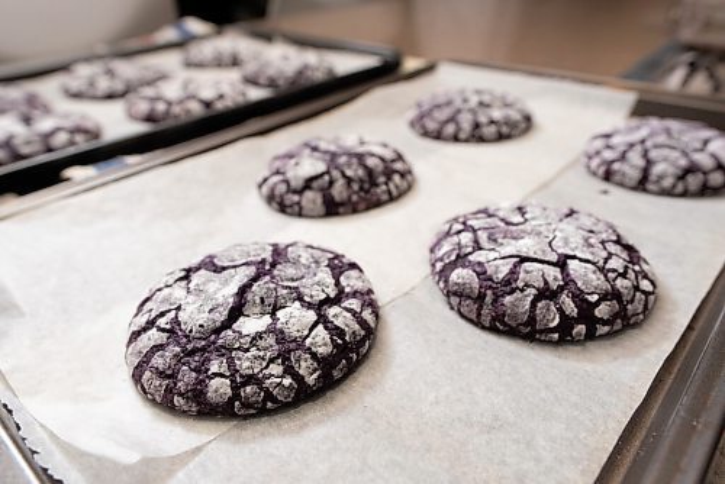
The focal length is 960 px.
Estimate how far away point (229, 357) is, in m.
0.29
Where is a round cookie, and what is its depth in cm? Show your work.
Pixel: (251, 329)
Endpoints: (126, 361), (373, 297)
Apparent span = √((373 − 126)² + (361 − 297)²) = 255 px
Real span ≈ 7.8 cm
Depth = focal length × real span ÷ apparent span = 960 × 7.8 ÷ 255 = 29.4 cm
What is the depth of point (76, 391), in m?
0.29
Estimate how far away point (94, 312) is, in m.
0.32
